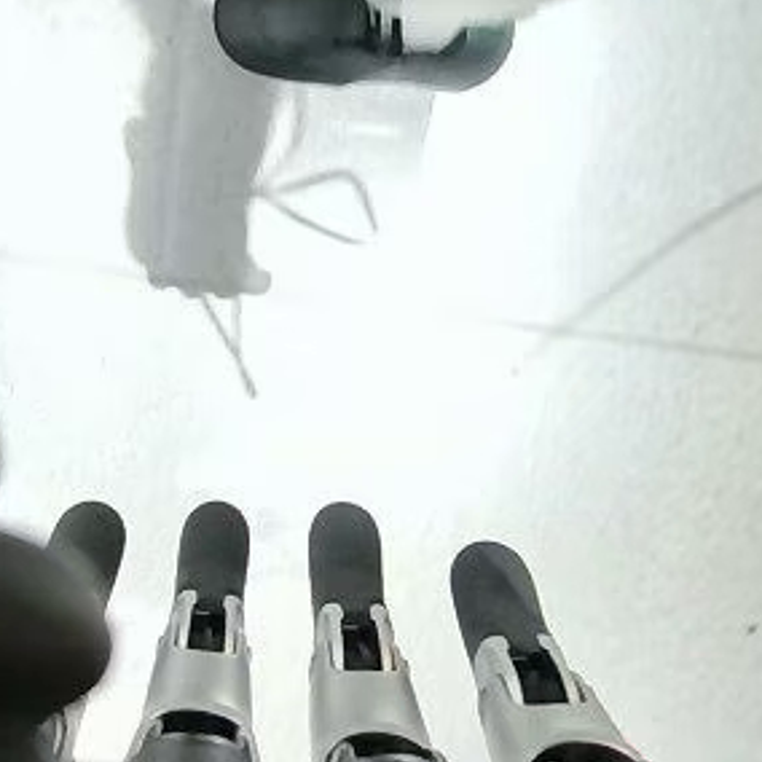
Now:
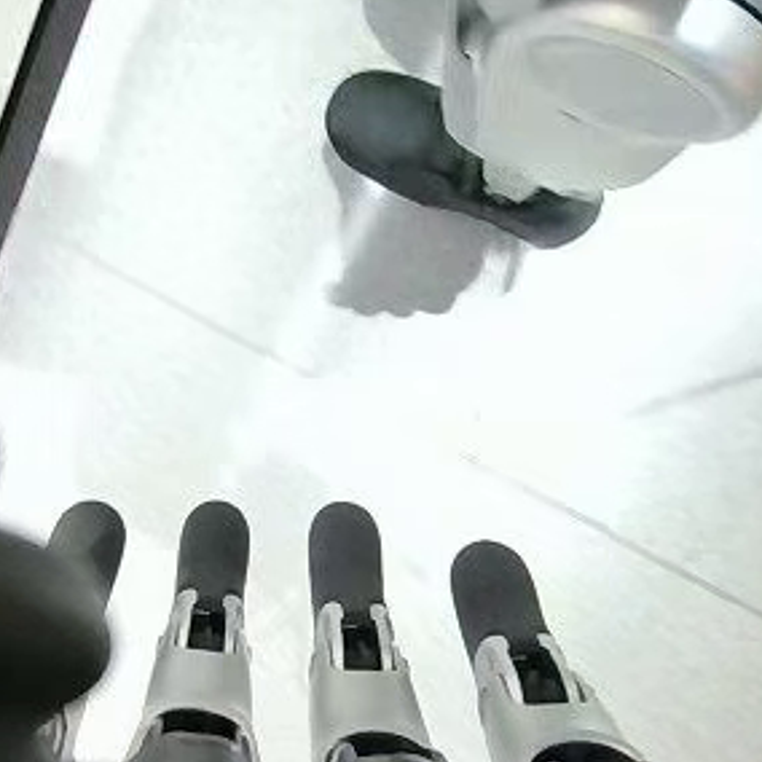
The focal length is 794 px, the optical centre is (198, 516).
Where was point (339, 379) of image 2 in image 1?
[310, 289]
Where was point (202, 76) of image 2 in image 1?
[71, 34]
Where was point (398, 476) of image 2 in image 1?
[399, 362]
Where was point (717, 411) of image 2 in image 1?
[672, 192]
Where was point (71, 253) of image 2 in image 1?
out of view
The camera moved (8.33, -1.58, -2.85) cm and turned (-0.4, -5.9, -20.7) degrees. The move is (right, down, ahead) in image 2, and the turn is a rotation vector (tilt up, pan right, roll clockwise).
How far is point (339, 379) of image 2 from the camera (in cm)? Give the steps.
In image 1: (310, 289)
Lens distortion: small
Corrected for the turn = (310, 289) rotated by (0.4, 5.9, 20.7) degrees = (470, 348)
Disparity in x = 470 - 339 = 131 px
Pixels from centre = 470 - 198 = 272 px
Depth = (focal length × move right - pixels from centre × move ahead) / disparity = (794 × 8.33 - 272 × (-2.85)) / 131 = (6614.02 - (-775.2)) / 131 = 7389.22 / 131 = 56.4 cm
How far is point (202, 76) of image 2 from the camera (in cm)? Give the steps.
In image 1: (71, 34)
Lens distortion: small
Corrected for the turn = (71, 34) rotated by (0.4, 5.9, 20.7) degrees = (331, 27)
Disparity in x = 331 - 202 = 129 px
Pixels from centre = 331 - 198 = 133 px
Depth = (focal length × move right - pixels from centre × move ahead) / disparity = (794 × 8.33 - 133 × (-2.85)) / 129 = (6614.02 - (-379.05)) / 129 = 6993.07 / 129 = 54.2 cm
